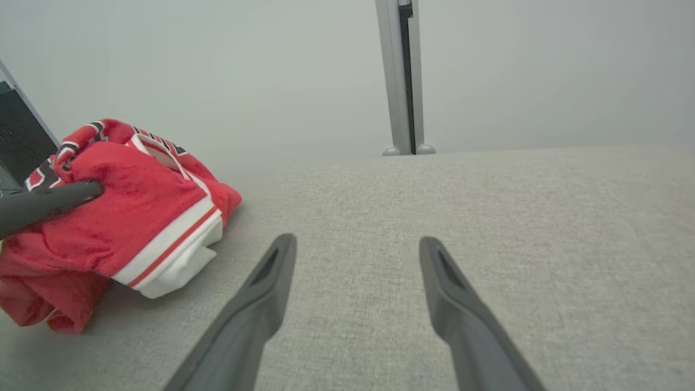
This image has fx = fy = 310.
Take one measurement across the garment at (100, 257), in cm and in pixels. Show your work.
Real size ~ 15.0 cm
Endpoints: (66, 331), (158, 136)
Apparent size = sqrt((158 - 66)**2 + (331 - 136)**2) = 216 px
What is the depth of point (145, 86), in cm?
69.6
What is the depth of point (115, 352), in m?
0.191
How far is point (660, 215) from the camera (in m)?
0.208
